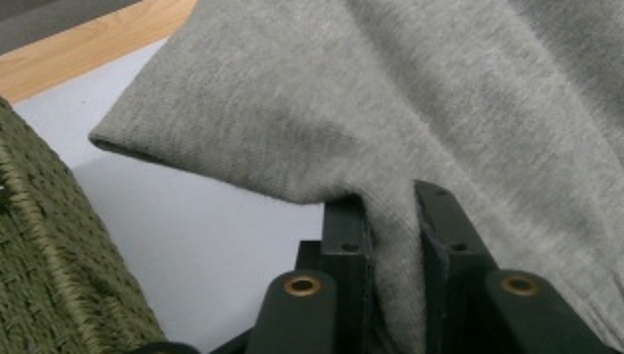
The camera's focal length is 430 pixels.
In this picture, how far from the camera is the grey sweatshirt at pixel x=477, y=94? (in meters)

0.121 meters

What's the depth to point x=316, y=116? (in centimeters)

9.0 centimeters

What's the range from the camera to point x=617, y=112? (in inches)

6.2 inches

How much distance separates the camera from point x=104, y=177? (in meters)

0.334 meters

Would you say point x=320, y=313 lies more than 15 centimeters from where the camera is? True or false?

false

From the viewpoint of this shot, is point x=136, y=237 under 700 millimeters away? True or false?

true

